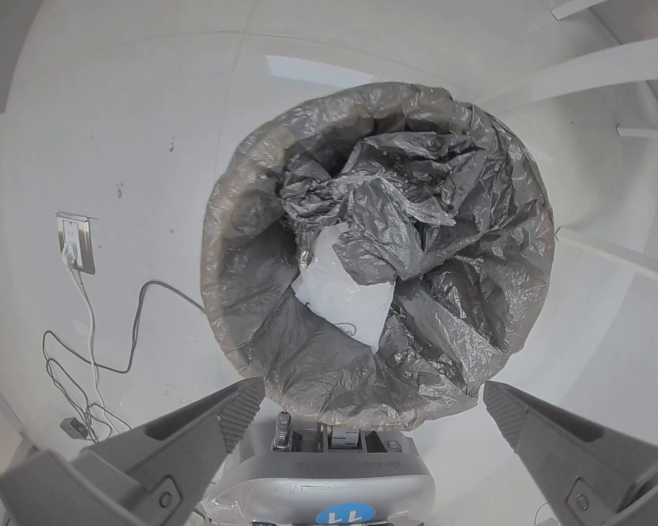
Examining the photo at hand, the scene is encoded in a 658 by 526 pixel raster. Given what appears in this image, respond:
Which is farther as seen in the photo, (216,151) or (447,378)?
(216,151)

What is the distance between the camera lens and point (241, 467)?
328 mm

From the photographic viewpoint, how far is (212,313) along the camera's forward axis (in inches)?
5.15

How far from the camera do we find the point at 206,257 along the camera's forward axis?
0.120 meters

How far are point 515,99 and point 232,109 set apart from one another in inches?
15.05

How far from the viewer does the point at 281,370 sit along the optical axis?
0.546ft

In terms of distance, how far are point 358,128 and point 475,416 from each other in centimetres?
86.5

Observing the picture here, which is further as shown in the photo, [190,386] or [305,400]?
[190,386]

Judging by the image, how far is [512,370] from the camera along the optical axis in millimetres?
517

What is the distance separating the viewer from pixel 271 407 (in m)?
0.513

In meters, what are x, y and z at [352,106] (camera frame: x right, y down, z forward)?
(0.009, -0.070, 0.093)

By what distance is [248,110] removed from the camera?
30.4 centimetres

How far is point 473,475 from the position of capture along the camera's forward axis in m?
0.792

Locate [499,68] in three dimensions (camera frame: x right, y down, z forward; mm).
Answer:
(274, -340, 264)

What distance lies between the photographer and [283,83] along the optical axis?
0.955ft

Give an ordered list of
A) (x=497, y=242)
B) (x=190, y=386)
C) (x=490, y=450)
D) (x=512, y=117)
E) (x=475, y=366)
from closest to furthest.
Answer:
(x=497, y=242) < (x=475, y=366) < (x=512, y=117) < (x=190, y=386) < (x=490, y=450)

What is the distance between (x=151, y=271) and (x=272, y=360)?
36.4cm

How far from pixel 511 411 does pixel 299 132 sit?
0.459 ft

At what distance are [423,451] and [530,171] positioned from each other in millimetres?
902

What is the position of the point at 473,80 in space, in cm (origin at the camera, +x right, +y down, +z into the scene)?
(22.2, -30.3, 27.8)

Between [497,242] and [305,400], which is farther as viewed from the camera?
[305,400]

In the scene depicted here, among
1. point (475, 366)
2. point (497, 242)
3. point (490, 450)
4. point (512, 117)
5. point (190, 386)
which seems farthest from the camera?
point (490, 450)

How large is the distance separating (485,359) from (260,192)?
0.199 m
